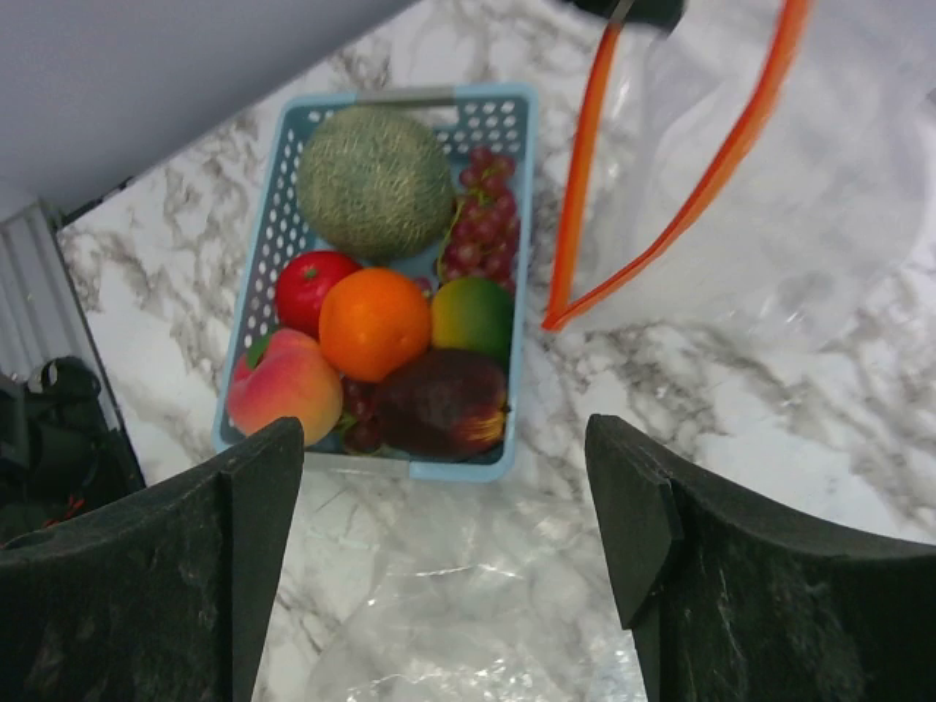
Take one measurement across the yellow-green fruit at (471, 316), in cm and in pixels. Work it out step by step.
Real span: about 5.6 cm
Endpoints: (432, 306), (510, 326)
Apparent span = sqrt((510 - 432)^2 + (326 - 306)^2) = 81 px
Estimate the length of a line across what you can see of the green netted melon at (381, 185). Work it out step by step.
Real span: about 11.2 cm
Endpoints: (297, 185), (452, 185)
Apparent span = 452 - 297 = 155 px
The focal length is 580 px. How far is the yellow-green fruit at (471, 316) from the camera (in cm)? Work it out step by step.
Depth = focal length * real span / apparent span = 580 * 5.6 / 81 = 40.1 cm
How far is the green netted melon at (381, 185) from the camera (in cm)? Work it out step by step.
Depth = focal length * real span / apparent span = 580 * 11.2 / 155 = 41.9 cm
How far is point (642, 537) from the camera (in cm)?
10.4
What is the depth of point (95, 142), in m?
0.57
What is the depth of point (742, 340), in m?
0.43
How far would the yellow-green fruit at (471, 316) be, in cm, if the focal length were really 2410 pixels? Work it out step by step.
Depth = focal length * real span / apparent span = 2410 * 5.6 / 81 = 166.6 cm
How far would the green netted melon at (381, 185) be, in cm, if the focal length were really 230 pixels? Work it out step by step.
Depth = focal length * real span / apparent span = 230 * 11.2 / 155 = 16.6 cm
